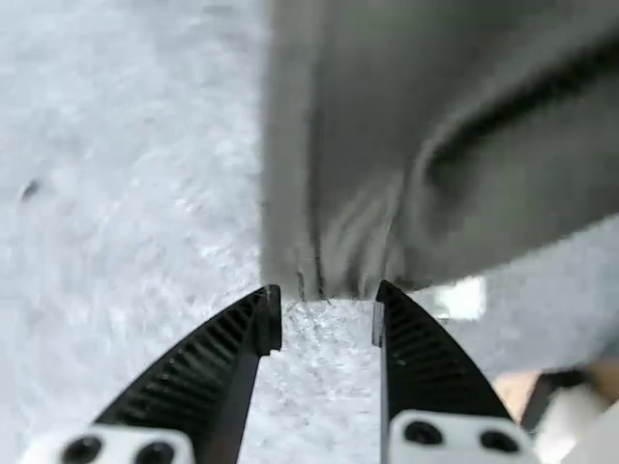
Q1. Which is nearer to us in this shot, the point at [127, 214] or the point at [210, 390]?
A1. The point at [210, 390]

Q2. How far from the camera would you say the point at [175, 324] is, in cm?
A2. About 17.6 centimetres

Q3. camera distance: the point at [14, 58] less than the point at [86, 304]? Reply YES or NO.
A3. YES

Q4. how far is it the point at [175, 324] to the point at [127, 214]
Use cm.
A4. About 4.8 centimetres

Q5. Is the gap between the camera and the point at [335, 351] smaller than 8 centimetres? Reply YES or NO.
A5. NO

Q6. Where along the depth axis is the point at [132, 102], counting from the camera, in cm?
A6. About 14.8 centimetres

